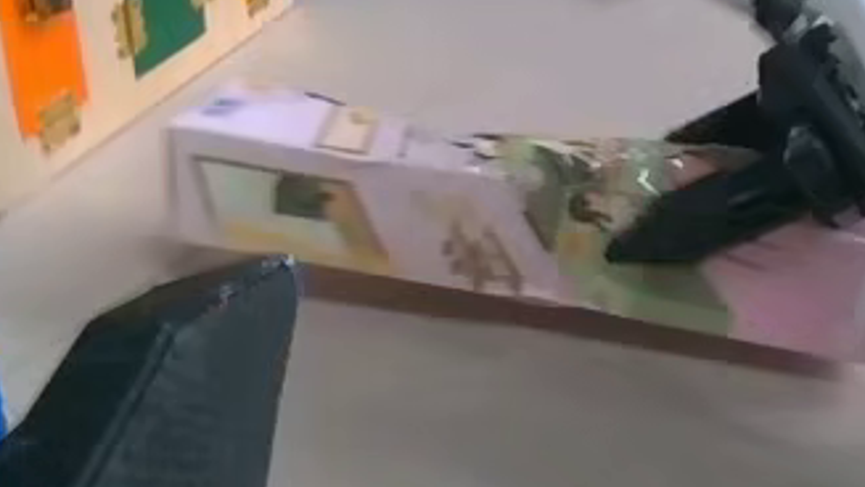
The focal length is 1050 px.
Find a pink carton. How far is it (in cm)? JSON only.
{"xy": [308, 178], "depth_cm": 35.8}
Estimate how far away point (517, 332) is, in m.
0.380
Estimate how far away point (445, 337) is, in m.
0.377
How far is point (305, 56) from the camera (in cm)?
58.7
